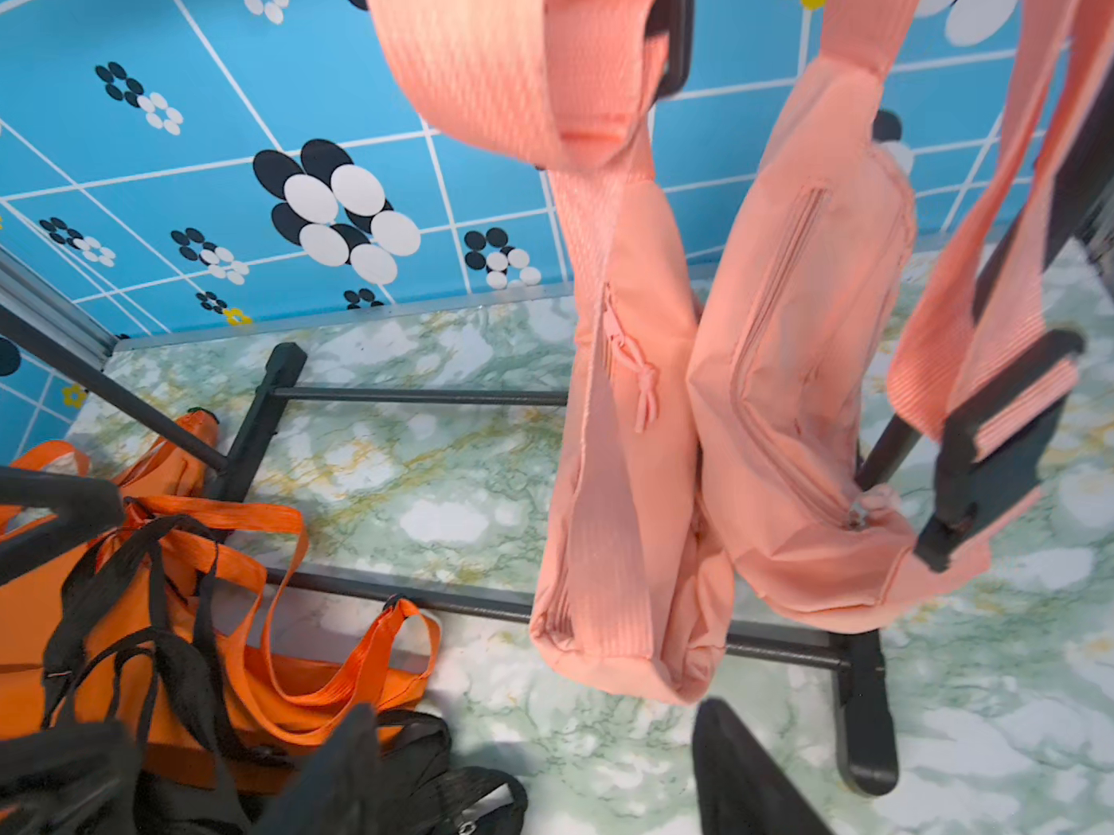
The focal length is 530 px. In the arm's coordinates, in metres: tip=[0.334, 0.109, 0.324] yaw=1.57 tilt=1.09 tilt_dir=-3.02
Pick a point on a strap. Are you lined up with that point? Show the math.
Strap: at (956, 352)
Going straight down, the gripper lands at: (638, 804)
Offset right in the image ≈ 0.114 m
Offset up in the image ≈ 0.087 m
Image right, in the arm's axes = (cos(yaw), sin(yaw)) = (cos(1.57), sin(1.57)) = (0.001, 1.000)
Image up, in the arm's axes = (-sin(yaw), cos(yaw)) = (-1.000, 0.001)
Move = offset right × image right + offset up × image up = 0.114 × (0.001, 1.000) + 0.087 × (-1.000, 0.001) = (-0.087, 0.114) m
Goal = tip + move = (0.334, 0.109) + (-0.087, 0.114) = (0.247, 0.223) m
Distance to move = √((-0.087)² + 0.114²) = 0.143 m
Lined up (within 0.02 m)? 0.143 ≥ 0.02, so no
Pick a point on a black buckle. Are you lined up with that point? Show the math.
Black buckle: at (978, 488)
Going straight down, the gripper lands at: (638, 804)
Offset right in the image ≈ 0.118 m
Offset up in the image ≈ 0.060 m
Image right, in the arm's axes = (cos(yaw), sin(yaw)) = (cos(1.57), sin(1.57)) = (0.001, 1.000)
Image up, in the arm's axes = (-sin(yaw), cos(yaw)) = (-1.000, 0.001)
Move = offset right × image right + offset up × image up = 0.118 × (0.001, 1.000) + 0.060 × (-1.000, 0.001) = (-0.060, 0.118) m
Goal = tip + move = (0.334, 0.109) + (-0.060, 0.118) = (0.274, 0.227) m
Distance to move = √((-0.060)² + 0.118²) = 0.132 m
Lined up (within 0.02 m)? 0.132 ≥ 0.02, so no
